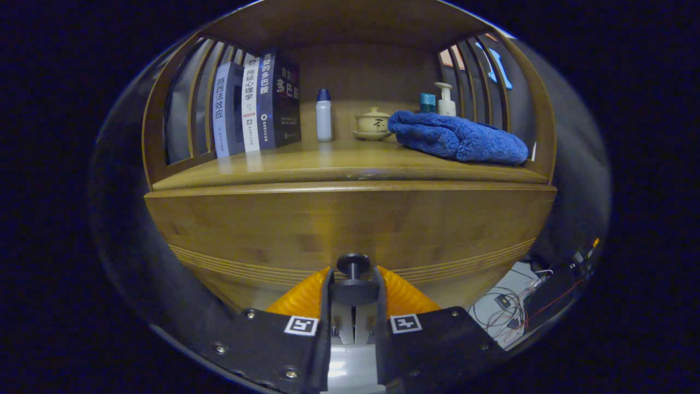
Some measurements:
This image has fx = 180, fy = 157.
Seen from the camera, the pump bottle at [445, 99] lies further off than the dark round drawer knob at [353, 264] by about 175 millimetres.
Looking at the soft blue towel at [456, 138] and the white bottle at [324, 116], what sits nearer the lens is the soft blue towel.
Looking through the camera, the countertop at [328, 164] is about 133 millimetres away.
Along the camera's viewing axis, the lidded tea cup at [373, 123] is 311 millimetres out.
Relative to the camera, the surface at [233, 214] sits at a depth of 121 millimetres.
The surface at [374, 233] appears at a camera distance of 129 millimetres.
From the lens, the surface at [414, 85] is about 362 millimetres away.
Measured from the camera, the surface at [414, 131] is 196 millimetres away.
